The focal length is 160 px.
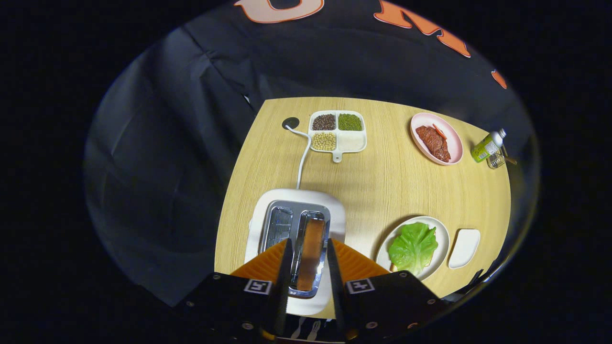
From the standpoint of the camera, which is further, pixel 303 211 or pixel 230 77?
pixel 230 77

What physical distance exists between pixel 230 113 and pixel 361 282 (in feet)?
2.95

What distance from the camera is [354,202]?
344mm

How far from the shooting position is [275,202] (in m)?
0.21

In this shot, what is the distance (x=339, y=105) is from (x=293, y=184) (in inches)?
13.93

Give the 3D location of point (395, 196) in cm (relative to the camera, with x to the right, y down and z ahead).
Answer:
(20.1, 4.8, 33.4)

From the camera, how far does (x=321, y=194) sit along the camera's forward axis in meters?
0.20

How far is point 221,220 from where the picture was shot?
0.37 meters

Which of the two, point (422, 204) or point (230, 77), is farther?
point (230, 77)

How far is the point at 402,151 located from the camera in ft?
1.24

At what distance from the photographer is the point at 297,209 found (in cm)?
19.9

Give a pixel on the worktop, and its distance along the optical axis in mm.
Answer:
(383,177), 358 mm

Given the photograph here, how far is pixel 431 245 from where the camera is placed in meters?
0.24

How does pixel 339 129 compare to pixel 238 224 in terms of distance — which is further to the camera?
pixel 339 129

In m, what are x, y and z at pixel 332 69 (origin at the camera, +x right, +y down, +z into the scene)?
(0.084, -0.498, 0.476)

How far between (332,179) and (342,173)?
31mm

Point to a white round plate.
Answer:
(442, 233)

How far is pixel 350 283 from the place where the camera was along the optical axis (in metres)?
0.06

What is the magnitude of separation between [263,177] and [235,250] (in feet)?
0.78
